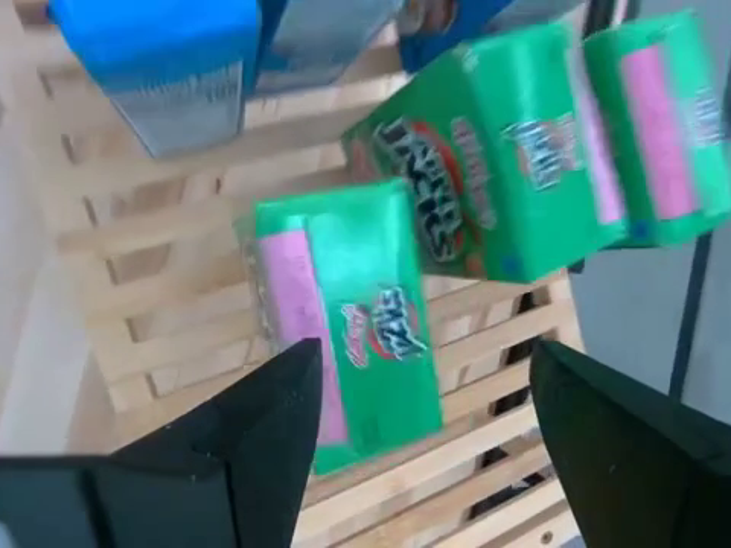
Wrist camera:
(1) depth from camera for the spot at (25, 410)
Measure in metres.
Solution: 0.351
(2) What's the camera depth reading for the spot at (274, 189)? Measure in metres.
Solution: 0.236
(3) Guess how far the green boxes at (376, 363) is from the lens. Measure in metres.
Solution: 0.136
